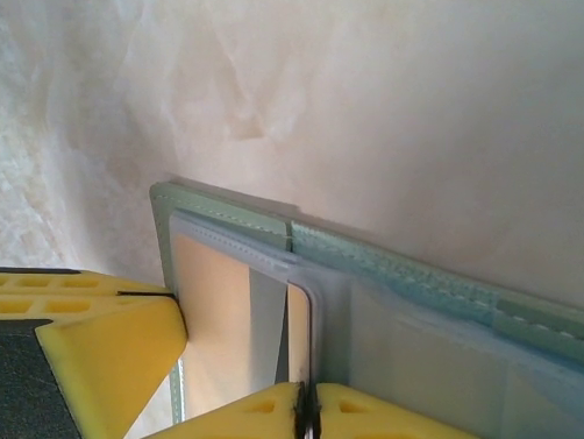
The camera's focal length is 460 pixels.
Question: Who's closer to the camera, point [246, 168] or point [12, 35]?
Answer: point [246, 168]

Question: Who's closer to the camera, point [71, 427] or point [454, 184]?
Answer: point [454, 184]

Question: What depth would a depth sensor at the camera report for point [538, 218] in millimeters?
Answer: 59

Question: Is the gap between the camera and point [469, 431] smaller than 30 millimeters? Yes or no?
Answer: No.

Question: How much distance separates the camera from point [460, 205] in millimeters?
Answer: 67

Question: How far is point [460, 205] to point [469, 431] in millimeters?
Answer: 35

